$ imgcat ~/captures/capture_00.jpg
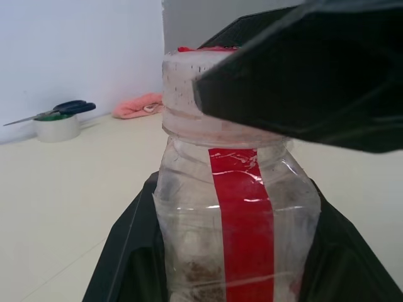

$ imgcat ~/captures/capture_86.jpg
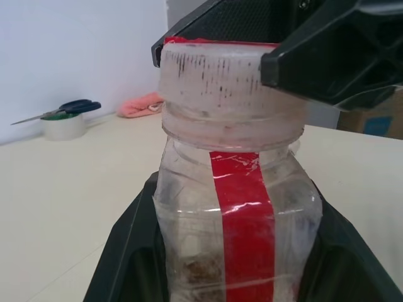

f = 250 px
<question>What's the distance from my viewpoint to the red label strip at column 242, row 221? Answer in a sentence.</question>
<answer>In this image, the depth of the red label strip at column 242, row 221 is roughly 56 millimeters.</answer>
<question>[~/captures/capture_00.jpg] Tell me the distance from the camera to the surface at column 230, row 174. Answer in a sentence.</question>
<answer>Measured from the camera, the surface at column 230, row 174 is 61 millimeters away.</answer>
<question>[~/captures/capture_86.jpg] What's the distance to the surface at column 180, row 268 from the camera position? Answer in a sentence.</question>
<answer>The surface at column 180, row 268 sits 62 millimeters from the camera.</answer>
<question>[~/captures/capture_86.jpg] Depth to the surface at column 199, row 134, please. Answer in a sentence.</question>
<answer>Relative to the camera, the surface at column 199, row 134 sits at a depth of 61 millimeters.</answer>
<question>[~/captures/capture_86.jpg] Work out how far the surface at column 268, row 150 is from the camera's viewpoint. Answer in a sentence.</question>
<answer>The camera is separated from the surface at column 268, row 150 by 61 millimeters.</answer>
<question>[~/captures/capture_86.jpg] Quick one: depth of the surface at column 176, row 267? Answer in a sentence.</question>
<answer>The depth of the surface at column 176, row 267 is 62 millimeters.</answer>
